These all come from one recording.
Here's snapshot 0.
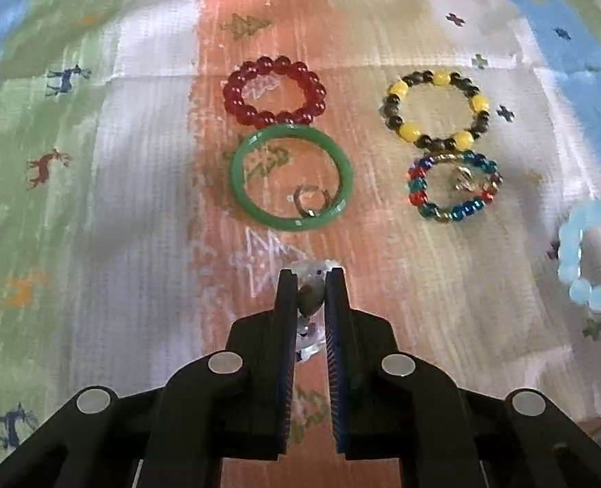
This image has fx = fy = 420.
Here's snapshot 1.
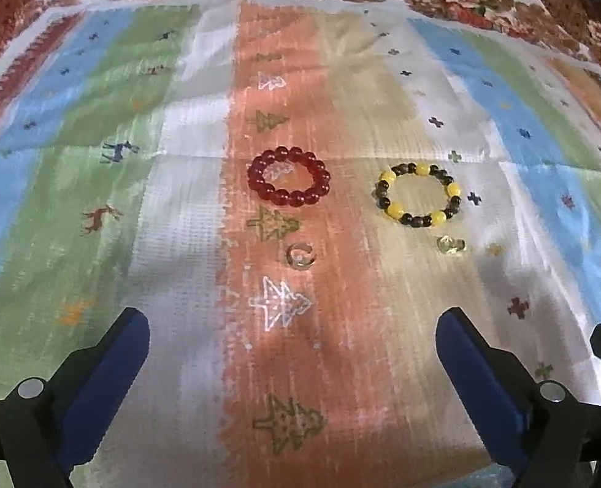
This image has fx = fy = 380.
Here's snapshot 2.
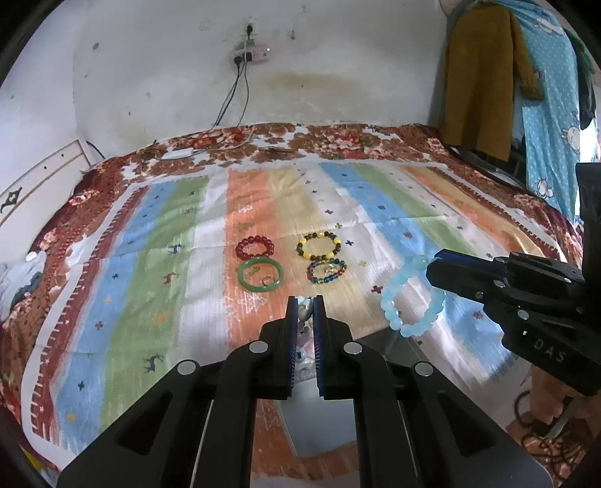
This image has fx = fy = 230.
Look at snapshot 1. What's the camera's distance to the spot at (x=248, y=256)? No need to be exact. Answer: roughly 0.27 metres
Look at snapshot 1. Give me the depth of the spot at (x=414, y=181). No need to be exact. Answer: roughly 0.34 metres
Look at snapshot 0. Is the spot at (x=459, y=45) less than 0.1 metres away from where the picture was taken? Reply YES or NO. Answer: NO
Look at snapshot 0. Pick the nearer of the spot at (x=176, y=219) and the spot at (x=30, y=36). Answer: the spot at (x=176, y=219)
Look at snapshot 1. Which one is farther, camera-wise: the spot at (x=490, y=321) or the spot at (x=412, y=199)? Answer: the spot at (x=412, y=199)
